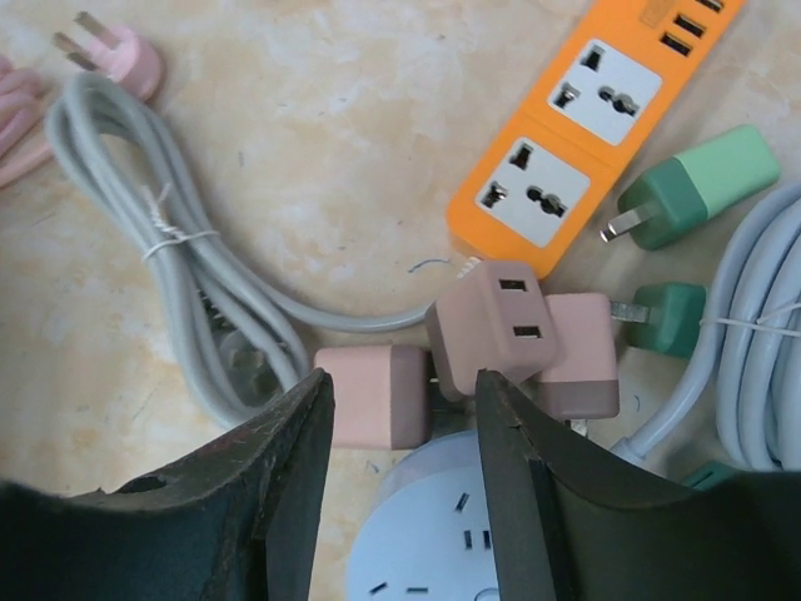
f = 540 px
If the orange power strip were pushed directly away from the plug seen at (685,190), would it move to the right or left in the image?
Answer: Left.
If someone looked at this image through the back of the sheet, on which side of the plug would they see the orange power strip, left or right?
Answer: Right.
